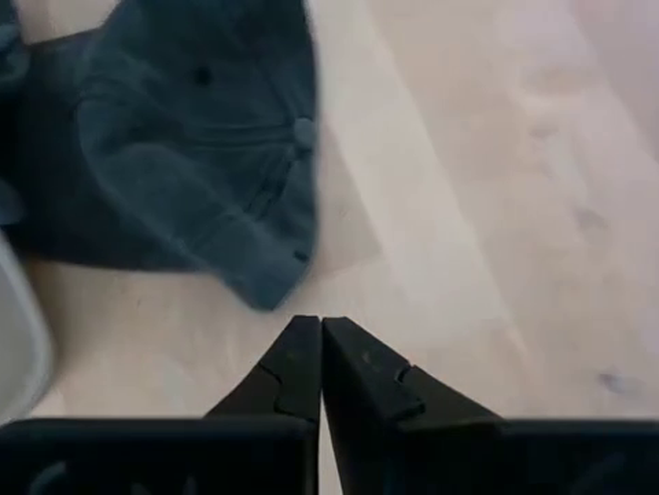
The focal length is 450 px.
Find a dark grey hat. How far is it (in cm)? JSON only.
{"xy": [161, 178], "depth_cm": 20.0}
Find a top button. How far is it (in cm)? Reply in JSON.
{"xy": [305, 125], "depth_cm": 23.3}
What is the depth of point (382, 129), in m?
0.242
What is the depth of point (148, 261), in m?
0.237
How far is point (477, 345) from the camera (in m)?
0.214
